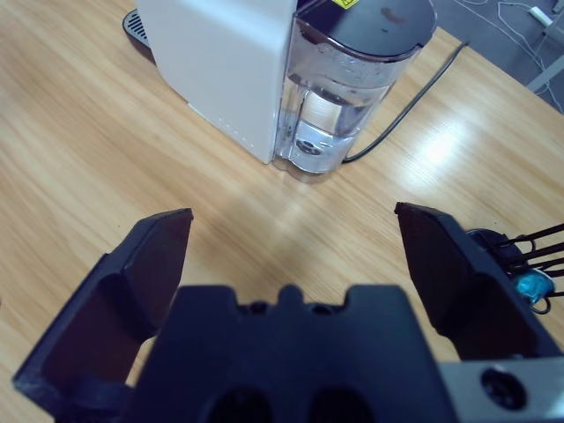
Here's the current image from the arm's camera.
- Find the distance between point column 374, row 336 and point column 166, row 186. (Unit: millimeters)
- about 282 mm
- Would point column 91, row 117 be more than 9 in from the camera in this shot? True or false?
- true
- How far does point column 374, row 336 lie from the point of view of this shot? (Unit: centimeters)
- about 5.1 cm
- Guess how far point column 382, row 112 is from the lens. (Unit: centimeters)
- about 36.6 cm
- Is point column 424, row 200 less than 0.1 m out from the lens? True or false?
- false
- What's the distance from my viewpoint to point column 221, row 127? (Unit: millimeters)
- about 304 mm
